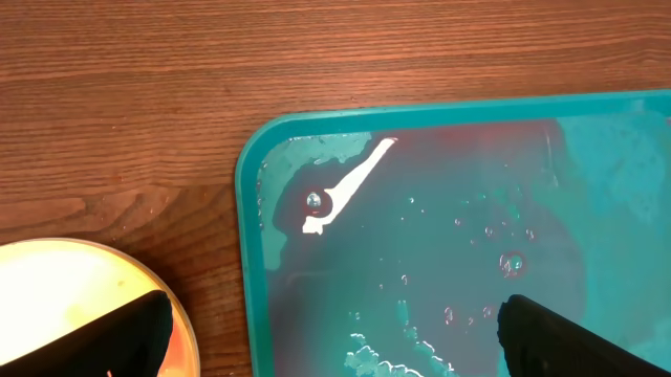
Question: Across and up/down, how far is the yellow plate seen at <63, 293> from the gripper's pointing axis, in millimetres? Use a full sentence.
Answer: The sideways and vertical offset from the gripper's axis to the yellow plate seen at <63, 293> is 182 mm left and 89 mm down.

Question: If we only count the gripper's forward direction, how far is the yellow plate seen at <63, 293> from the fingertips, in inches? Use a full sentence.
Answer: Along the gripper's pointing direction, the yellow plate seen at <63, 293> lies ahead of the fingertips by 3.9 in.

